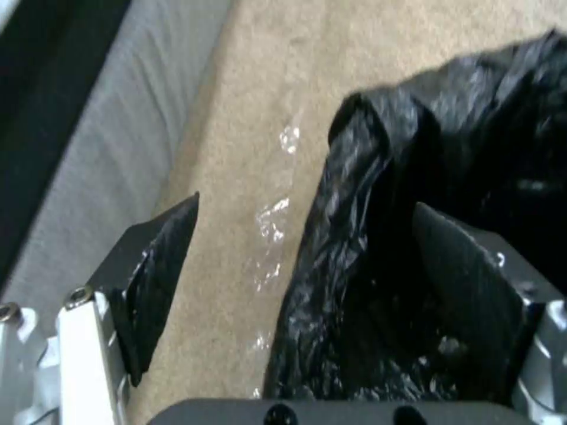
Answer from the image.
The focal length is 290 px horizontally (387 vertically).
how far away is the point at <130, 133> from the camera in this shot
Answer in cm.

35 cm

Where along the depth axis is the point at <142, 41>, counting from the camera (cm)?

34 cm

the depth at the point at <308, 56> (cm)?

58 cm

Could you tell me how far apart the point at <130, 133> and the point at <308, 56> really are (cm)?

37 cm

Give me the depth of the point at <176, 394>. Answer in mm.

374 mm

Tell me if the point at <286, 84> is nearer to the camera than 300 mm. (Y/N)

N

